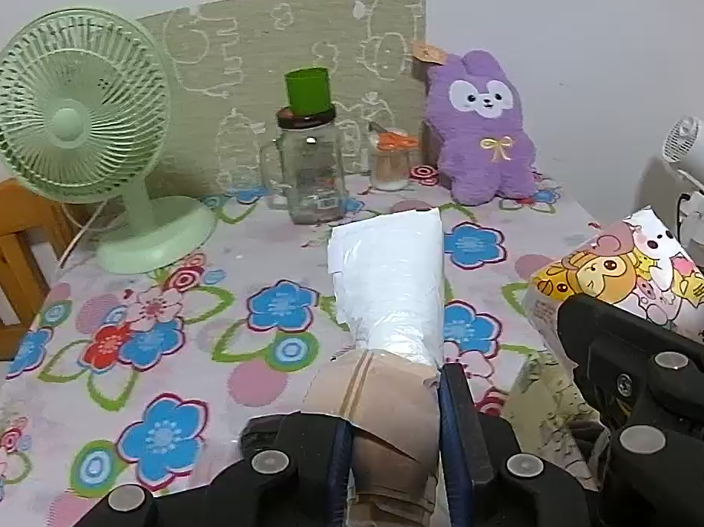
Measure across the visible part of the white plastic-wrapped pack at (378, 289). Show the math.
Physical span ≈ 3.1 cm
Edge pixels: (334, 289), (442, 289)
Span in the image = 442 − 334 = 108 px
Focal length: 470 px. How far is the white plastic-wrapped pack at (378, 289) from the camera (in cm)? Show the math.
Depth = focal length × physical span ÷ span in the image = 470 × 3.1 ÷ 108 = 13.5 cm
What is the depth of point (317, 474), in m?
0.075
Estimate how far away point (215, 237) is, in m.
0.576
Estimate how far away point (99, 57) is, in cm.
35.0
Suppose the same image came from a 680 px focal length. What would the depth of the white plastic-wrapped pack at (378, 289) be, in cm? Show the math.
Depth = focal length × physical span ÷ span in the image = 680 × 3.1 ÷ 108 = 19.5 cm
